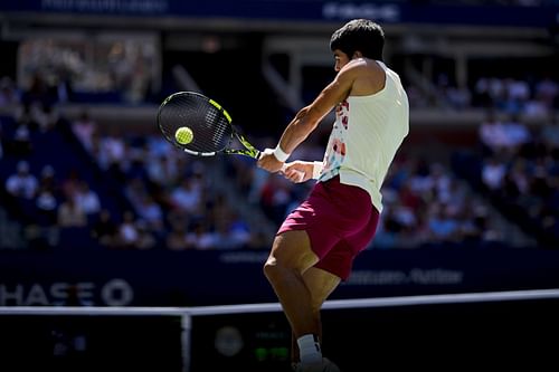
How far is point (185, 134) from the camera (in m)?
5.77
